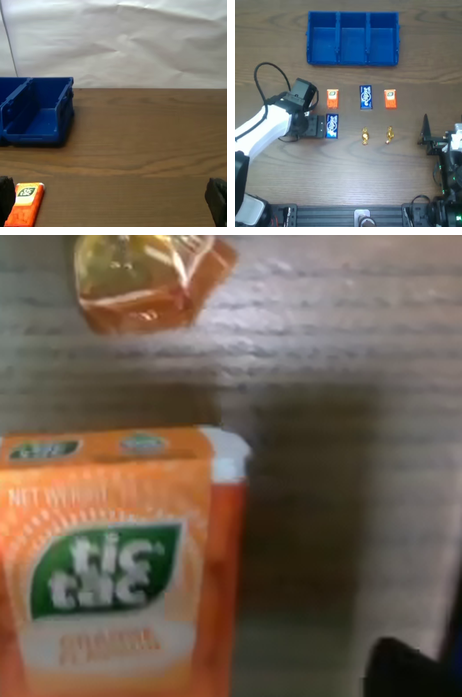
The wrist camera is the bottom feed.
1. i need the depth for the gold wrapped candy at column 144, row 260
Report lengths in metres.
0.075 metres
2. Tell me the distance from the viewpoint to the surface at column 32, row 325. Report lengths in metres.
0.079 metres
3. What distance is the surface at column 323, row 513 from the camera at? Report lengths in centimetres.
10.4 centimetres
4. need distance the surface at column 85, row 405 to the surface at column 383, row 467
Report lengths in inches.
2.0 inches
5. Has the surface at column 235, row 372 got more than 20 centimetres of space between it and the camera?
No
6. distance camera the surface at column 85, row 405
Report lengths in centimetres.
8.5 centimetres
